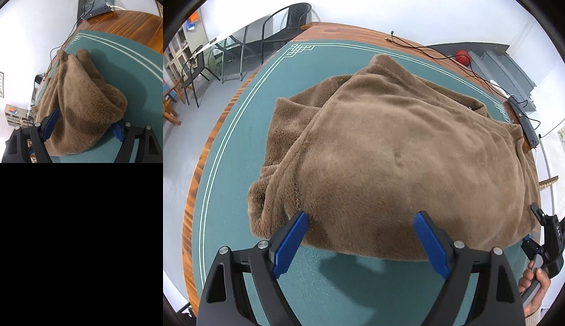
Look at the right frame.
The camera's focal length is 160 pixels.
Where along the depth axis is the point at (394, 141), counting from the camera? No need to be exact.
Around 0.15m.

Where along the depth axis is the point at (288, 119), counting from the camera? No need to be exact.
Around 0.17m.

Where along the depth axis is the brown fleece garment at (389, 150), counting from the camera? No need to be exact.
Around 0.14m.

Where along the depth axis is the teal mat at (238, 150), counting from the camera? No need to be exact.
Around 0.18m.

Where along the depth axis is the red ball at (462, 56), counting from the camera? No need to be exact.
Around 1.09m.

